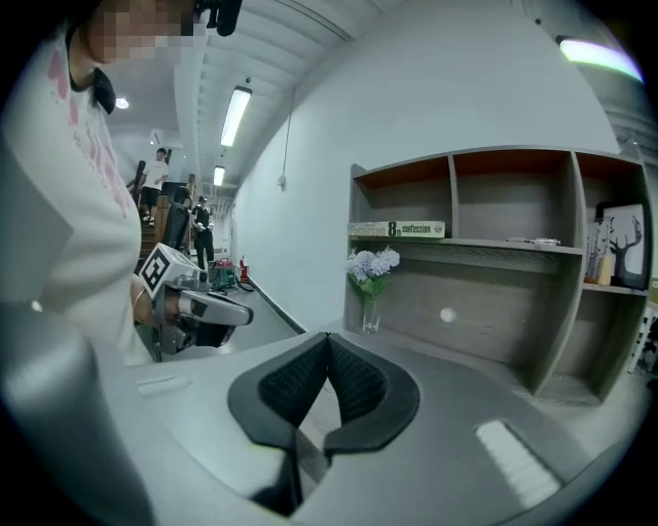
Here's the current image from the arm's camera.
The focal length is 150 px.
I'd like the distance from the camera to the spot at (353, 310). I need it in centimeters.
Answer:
Approximately 54.8 cm.
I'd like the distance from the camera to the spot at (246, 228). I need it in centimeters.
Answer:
Approximately 258.7 cm.
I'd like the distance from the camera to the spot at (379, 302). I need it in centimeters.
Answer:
Approximately 58.4 cm.
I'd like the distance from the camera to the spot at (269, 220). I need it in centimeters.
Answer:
Approximately 166.4 cm.
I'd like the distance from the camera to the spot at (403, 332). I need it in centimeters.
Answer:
Approximately 50.7 cm.
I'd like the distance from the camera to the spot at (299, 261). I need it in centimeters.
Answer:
Approximately 115.7 cm.
